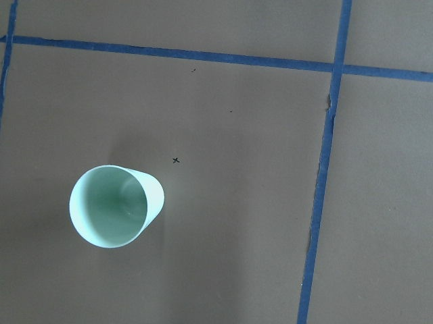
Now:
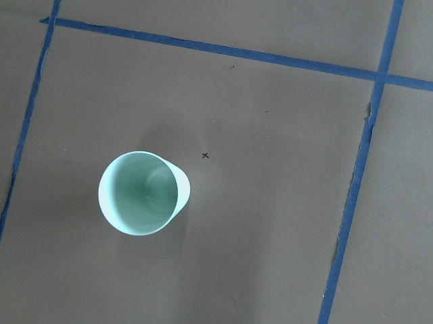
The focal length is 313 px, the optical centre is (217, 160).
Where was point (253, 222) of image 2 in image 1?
[228, 220]
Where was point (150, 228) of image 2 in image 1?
[124, 239]
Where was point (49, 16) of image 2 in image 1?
[6, 34]
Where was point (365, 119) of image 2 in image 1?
[325, 110]
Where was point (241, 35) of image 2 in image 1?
[199, 38]
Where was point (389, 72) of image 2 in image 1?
[345, 62]
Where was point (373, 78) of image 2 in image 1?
[330, 70]
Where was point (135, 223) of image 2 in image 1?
[110, 235]
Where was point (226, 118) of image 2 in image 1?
[192, 121]
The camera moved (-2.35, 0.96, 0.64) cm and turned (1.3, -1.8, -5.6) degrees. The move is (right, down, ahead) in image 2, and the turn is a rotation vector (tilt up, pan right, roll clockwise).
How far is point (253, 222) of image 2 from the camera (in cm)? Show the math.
In image 1: (228, 220)
Lens distortion: small
With the camera's turn undone = (228, 220) rotated by (-1.3, 1.8, 5.6) degrees = (232, 229)
Parallax in x = 232 - 253 = -21 px
Pixels from centre = 232 - 217 = 15 px
Depth = (focal length · move right - pixels from centre · move ahead) / parallax = (313 · (-2.35) - 15 · 0.64) / (-21) = (-735.55 - 9.6) / (-21) = -745.15 / (-21) = 35.5 cm
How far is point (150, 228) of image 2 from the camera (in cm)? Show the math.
In image 1: (124, 239)
Lens distortion: small
With the camera's turn undone = (124, 239) rotated by (-1.3, 1.8, 5.6) degrees = (127, 237)
Parallax in x = 127 - 150 = -23 px
Pixels from centre = 127 - 217 = -90 px
Depth = (focal length · move right - pixels from centre · move ahead) / parallax = (313 · (-2.35) - (-90) · 0.64) / (-23) = (-735.55 - (-57.6)) / (-23) = -677.95 / (-23) = 29.5 cm
